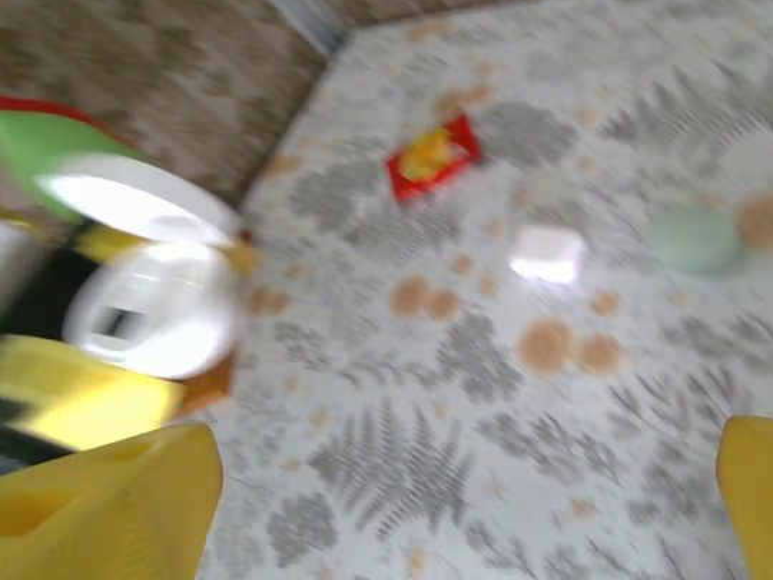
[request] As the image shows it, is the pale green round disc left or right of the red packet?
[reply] right
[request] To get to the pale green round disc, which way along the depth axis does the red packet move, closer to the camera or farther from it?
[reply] closer
